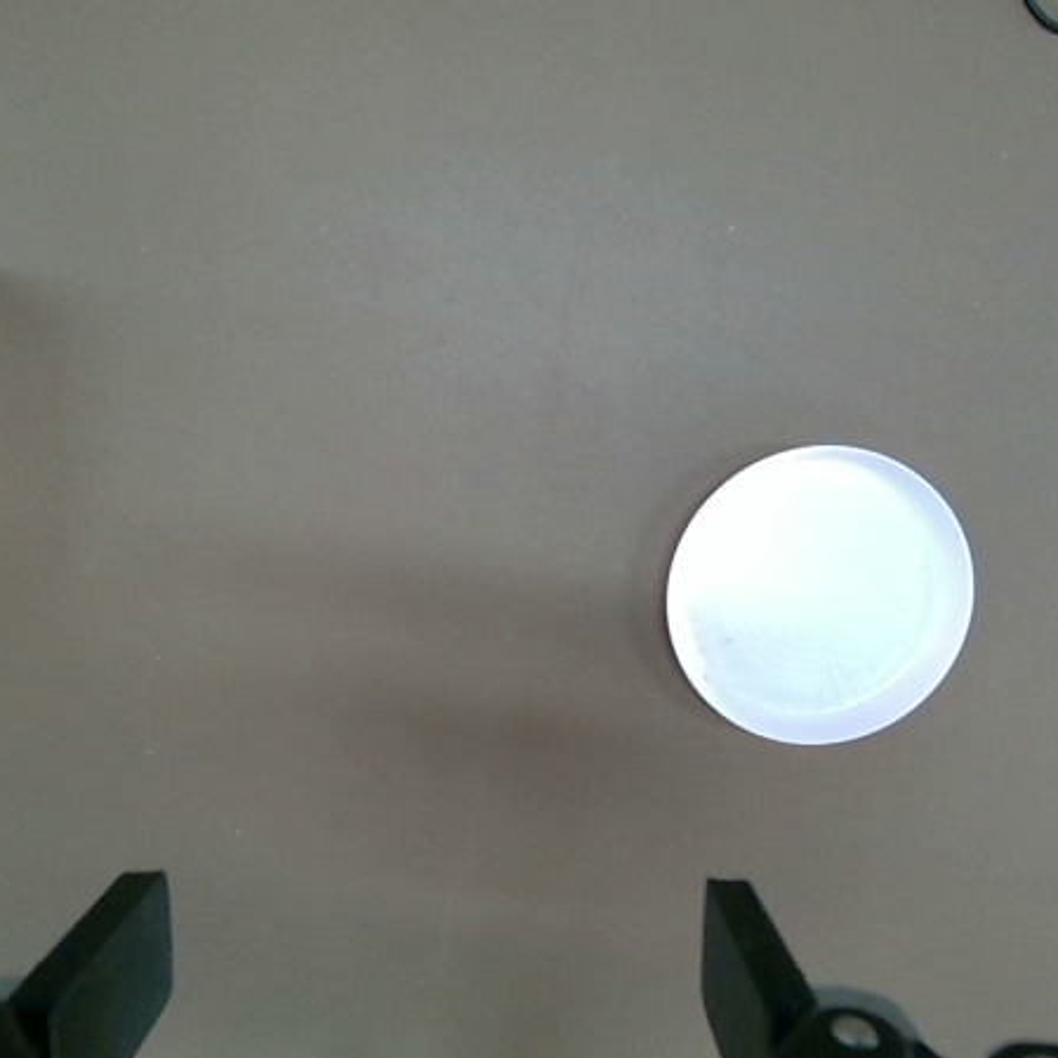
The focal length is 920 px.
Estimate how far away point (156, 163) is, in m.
0.540
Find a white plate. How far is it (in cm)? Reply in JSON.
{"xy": [821, 583], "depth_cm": 56.5}
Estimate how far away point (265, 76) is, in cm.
53.0
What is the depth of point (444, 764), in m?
0.597
